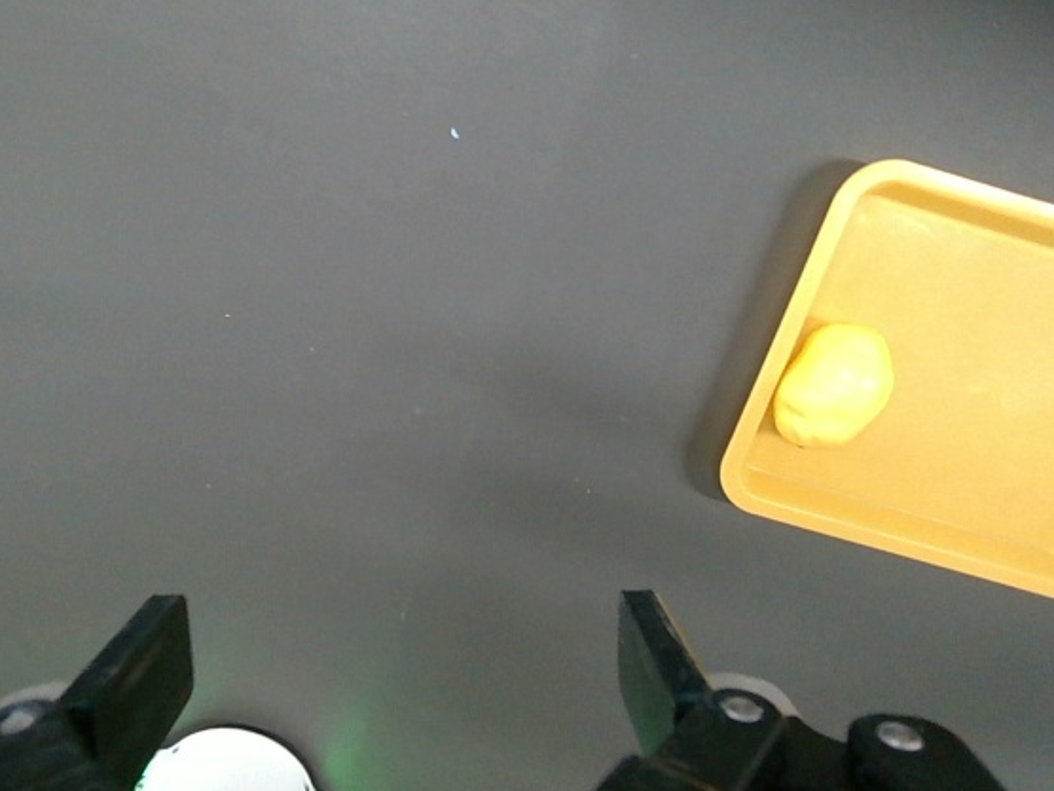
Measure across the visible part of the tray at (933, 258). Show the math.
Physical span ≈ 26.9 cm
Opposite edges: (881, 549), (983, 184)
Span in pixels = √((983 − 881)² + (549 − 184)²) = 379 px
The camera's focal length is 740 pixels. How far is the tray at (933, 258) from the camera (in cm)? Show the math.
Distance = focal length × physical span ÷ span in pixels = 740 × 26.9 ÷ 379 = 52.5 cm
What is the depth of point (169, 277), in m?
0.546
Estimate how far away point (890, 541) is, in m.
0.548
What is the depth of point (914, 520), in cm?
56.3
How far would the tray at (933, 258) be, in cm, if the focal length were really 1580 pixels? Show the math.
Distance = focal length × physical span ÷ span in pixels = 1580 × 26.9 ÷ 379 = 112.1 cm
